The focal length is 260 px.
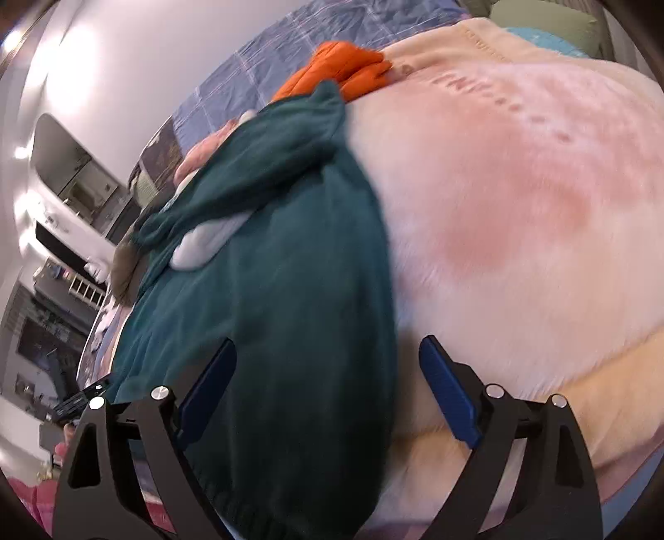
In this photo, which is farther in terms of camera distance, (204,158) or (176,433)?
(204,158)

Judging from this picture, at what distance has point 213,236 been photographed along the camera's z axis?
282 millimetres

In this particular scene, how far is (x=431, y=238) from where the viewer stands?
0.449 feet

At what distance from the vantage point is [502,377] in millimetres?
82

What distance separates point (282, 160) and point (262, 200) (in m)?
0.050

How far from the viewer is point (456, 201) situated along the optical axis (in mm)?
137

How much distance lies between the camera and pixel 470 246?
4.69 inches

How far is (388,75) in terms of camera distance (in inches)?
14.44

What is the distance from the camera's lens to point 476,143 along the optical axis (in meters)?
0.146

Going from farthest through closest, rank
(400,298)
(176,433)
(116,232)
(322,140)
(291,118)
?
(116,232) → (291,118) → (322,140) → (400,298) → (176,433)

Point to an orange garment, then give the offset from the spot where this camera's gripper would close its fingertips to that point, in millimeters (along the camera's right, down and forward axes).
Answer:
(344, 70), offset (23, -372, 197)

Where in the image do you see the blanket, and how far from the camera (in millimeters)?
(518,249), 101 millimeters

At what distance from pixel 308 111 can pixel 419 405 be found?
0.350m

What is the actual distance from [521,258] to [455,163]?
8.6 cm

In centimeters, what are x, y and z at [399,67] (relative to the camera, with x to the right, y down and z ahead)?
(16.9, -49.4, 45.2)

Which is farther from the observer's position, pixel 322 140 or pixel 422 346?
pixel 322 140

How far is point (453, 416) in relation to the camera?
0.224ft

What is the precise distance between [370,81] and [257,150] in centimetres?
22.6

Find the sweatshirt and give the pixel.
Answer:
(270, 290)

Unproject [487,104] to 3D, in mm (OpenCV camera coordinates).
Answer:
(139, -149, 157)
